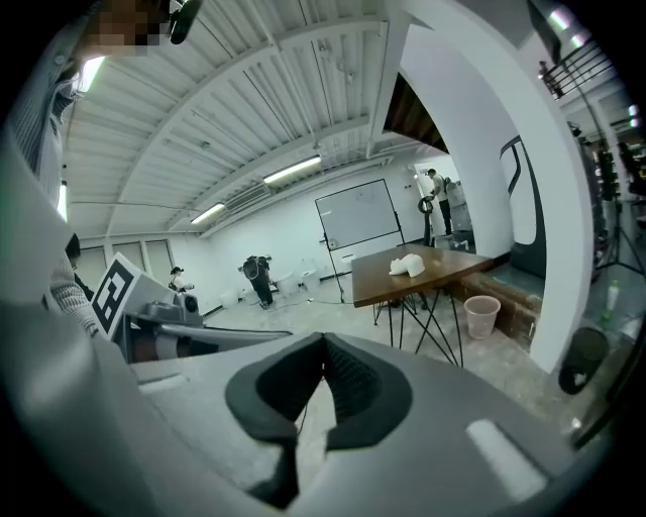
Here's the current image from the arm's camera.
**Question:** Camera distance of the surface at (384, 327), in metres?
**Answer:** approximately 1.48 metres

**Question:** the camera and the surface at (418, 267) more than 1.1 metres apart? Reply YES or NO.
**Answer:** NO

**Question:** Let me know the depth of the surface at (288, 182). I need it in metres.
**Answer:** approximately 3.91 metres

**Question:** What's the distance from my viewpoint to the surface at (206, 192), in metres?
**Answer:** approximately 2.70 metres

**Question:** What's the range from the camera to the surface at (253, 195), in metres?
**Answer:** approximately 3.45 metres

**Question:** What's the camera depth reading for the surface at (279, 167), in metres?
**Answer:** approximately 3.07 metres

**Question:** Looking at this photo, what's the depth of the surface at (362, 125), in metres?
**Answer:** approximately 2.09 metres

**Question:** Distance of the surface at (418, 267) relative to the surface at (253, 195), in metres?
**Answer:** approximately 3.93 metres

